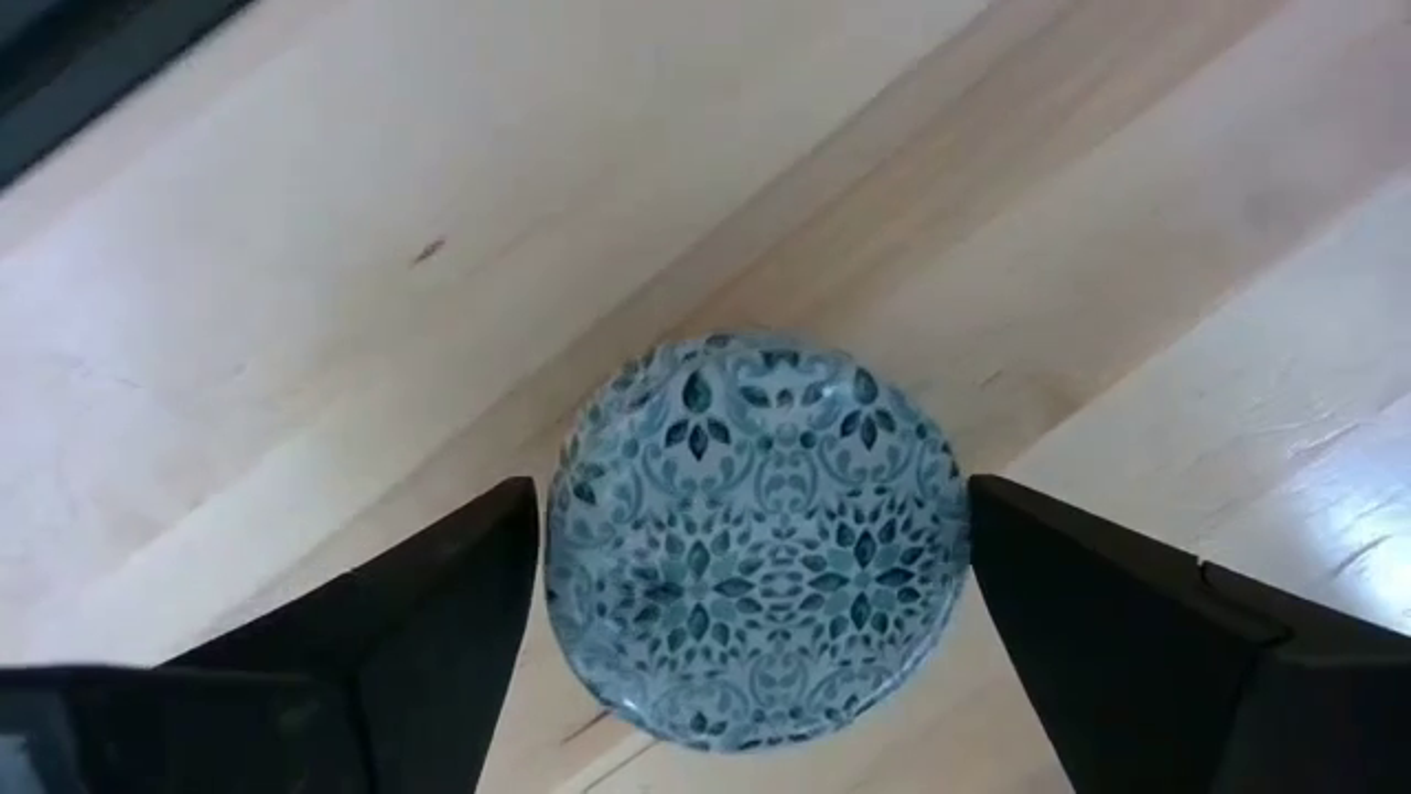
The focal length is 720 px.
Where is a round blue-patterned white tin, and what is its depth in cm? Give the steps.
Location: (757, 528)
Endpoints: (545, 542), (968, 542)
Size in the image = 968 - 545 = 423 px
Real size ≈ 5.8 cm
Distance from the camera = focal length · real size / size in the image = 720 · 5.8 / 423 = 9.9 cm
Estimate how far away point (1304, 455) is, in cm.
15.7
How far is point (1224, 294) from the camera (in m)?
0.14
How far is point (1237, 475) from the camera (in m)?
0.15
